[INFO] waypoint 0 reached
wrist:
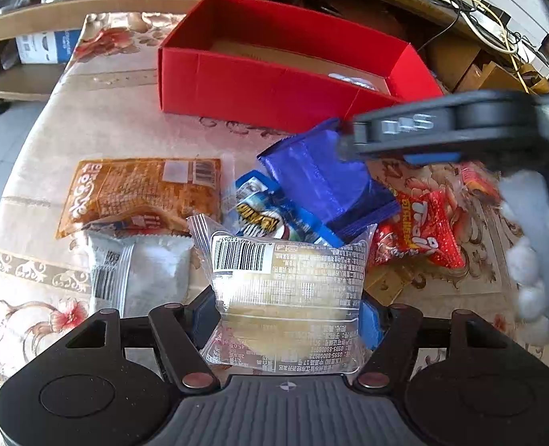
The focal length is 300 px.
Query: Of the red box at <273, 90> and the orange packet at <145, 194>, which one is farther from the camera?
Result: the red box
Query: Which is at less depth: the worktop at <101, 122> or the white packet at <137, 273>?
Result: the white packet
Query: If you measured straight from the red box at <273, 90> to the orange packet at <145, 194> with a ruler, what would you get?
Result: 13.2 cm
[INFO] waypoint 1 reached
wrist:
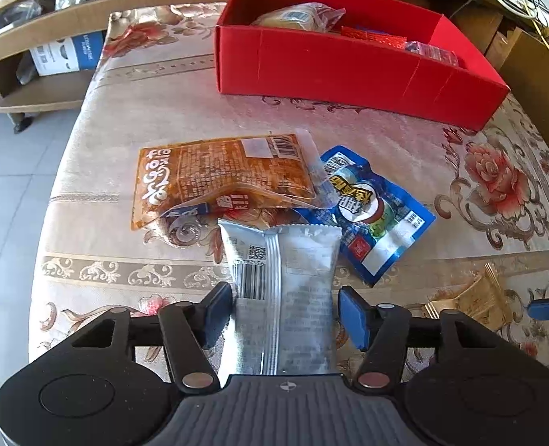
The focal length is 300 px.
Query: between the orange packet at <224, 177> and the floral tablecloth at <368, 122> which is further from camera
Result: the floral tablecloth
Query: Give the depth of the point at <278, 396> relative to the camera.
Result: 5.7 cm
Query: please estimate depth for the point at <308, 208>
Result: 17.5 cm
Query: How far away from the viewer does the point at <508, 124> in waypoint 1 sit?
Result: 28.4 cm
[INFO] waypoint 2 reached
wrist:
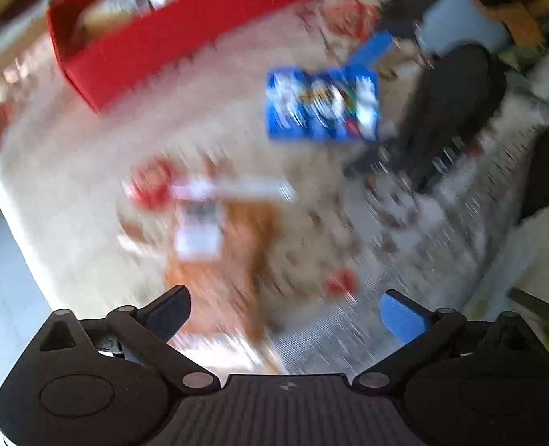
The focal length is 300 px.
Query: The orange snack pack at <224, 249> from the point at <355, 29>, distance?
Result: 25.4 cm
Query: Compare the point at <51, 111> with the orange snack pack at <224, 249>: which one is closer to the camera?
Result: the orange snack pack at <224, 249>
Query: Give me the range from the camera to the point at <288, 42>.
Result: 24.7 cm
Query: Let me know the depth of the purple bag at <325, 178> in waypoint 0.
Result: 21.4 cm
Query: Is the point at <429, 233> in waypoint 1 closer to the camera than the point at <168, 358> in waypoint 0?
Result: no
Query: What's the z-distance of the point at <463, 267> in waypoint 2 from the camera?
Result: 19.8 cm
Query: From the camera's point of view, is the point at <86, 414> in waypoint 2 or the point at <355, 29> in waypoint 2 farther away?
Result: the point at <355, 29> in waypoint 2
